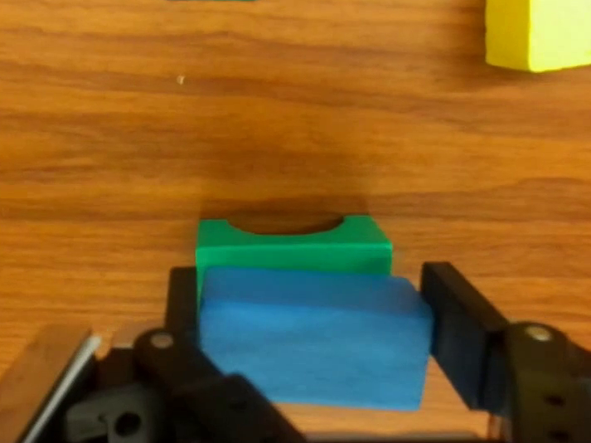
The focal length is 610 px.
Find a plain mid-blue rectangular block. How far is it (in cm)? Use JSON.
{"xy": [322, 333], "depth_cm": 16.0}
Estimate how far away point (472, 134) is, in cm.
20.3
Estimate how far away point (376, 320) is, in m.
0.158
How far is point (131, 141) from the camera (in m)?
0.208
